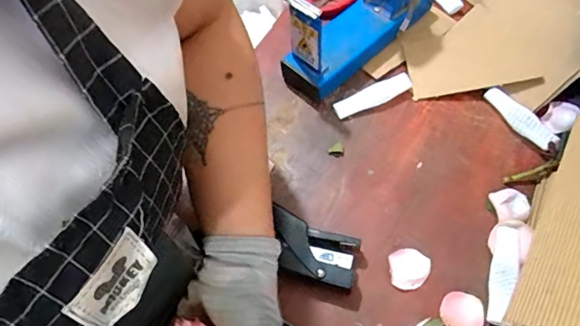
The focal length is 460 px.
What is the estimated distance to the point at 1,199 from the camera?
18.0 centimetres

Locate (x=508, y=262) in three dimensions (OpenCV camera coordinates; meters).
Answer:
(0.197, 0.090, 0.420)

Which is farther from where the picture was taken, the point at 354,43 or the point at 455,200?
the point at 354,43

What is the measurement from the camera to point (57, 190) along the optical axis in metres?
0.20

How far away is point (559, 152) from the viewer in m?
0.46

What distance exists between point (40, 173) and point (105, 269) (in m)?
0.05

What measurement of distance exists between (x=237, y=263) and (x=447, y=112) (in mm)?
313

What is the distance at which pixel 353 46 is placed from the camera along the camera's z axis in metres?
0.56

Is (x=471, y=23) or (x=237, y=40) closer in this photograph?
(x=237, y=40)

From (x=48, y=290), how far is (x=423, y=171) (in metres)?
0.39

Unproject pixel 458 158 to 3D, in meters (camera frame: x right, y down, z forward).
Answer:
(0.179, -0.005, 0.494)

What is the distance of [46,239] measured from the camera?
19.7cm

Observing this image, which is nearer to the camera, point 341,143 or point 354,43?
point 341,143

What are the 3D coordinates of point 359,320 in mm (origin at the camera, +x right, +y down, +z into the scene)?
(63, 141, 417)

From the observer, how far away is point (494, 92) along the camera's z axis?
51.4 centimetres

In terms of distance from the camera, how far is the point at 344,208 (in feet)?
1.55

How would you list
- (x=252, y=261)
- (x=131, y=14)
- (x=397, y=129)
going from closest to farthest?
(x=131, y=14) < (x=252, y=261) < (x=397, y=129)

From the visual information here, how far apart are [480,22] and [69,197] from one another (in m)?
0.53

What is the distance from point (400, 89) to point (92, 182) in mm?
398

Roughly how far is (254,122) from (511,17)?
381 mm

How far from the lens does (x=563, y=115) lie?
495 millimetres

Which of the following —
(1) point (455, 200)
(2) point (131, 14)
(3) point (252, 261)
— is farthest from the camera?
(1) point (455, 200)

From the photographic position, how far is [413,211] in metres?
0.47
